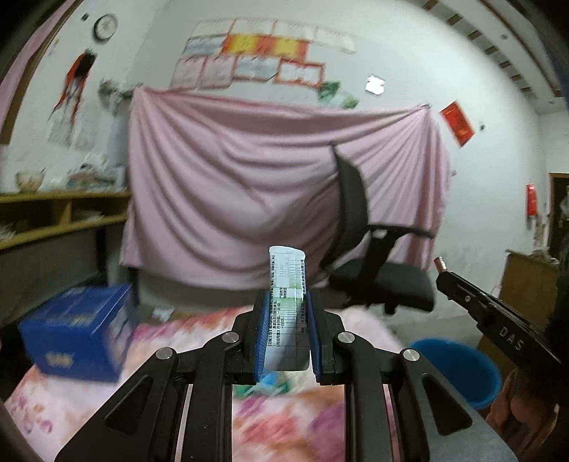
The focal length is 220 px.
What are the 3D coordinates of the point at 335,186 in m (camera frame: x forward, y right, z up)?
(1.077, 0.253, 0.277)

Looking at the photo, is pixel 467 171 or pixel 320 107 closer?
pixel 320 107

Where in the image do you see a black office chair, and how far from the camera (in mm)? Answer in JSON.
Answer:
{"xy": [380, 256], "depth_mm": 600}

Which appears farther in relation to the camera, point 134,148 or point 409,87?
point 409,87

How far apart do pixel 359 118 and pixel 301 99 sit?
13.21 inches

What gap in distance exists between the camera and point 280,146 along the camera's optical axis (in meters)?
1.02

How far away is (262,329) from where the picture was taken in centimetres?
8.2

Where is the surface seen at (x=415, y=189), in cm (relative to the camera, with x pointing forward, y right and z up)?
(112.7, 78.0, 30.7)

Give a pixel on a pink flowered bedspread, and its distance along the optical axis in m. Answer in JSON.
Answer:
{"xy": [284, 409], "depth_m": 0.184}

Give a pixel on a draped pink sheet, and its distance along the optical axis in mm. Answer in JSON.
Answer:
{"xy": [270, 170], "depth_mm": 1031}

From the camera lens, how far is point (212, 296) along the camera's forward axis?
1.15 m

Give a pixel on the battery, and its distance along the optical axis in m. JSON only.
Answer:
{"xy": [440, 263], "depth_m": 0.146}

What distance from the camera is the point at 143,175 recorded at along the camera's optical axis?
36.97 inches

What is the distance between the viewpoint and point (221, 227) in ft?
3.43

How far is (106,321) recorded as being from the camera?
18.8cm

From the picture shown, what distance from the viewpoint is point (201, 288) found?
1.14 meters

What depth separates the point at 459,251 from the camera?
1.26m

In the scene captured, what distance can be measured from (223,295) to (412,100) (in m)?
1.74

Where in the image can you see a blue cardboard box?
(78, 330)

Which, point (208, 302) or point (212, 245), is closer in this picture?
point (212, 245)

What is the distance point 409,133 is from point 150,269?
1710 millimetres

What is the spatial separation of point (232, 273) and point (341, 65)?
1.40 m
